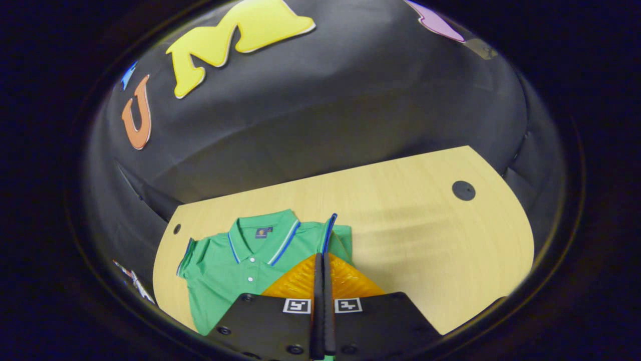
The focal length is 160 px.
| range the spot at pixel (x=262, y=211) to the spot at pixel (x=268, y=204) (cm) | 2.5 |
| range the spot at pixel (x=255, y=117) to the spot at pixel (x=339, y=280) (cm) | 32.0 |
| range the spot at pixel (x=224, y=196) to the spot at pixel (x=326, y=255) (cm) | 45.4 |
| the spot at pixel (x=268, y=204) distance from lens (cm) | 36.5 |
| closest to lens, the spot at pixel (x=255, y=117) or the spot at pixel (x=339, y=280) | spot at pixel (x=339, y=280) |
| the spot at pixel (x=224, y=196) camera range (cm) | 44.7 |
